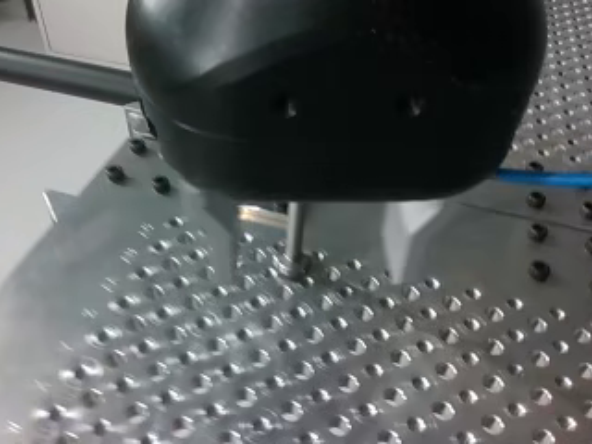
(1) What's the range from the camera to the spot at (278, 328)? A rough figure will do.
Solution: Close to 0.26m.
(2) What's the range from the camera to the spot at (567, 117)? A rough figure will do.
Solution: Close to 0.42m.
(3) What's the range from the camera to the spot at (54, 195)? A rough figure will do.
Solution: Close to 0.34m.
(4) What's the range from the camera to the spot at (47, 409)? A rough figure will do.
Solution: Close to 0.22m.
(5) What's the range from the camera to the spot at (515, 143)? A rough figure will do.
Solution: Close to 0.39m.
